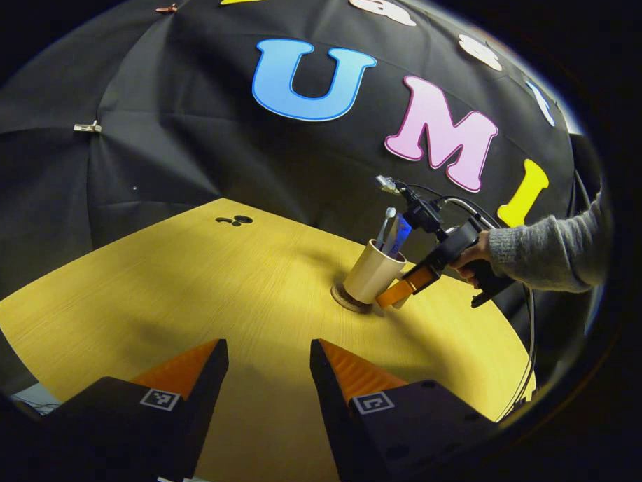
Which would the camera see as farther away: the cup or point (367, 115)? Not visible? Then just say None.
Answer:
point (367, 115)
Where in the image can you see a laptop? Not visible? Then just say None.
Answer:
None
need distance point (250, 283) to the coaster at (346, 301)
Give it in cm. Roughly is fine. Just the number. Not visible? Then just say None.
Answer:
18
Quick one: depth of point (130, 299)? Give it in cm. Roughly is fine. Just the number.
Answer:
20
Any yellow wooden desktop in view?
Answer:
yes
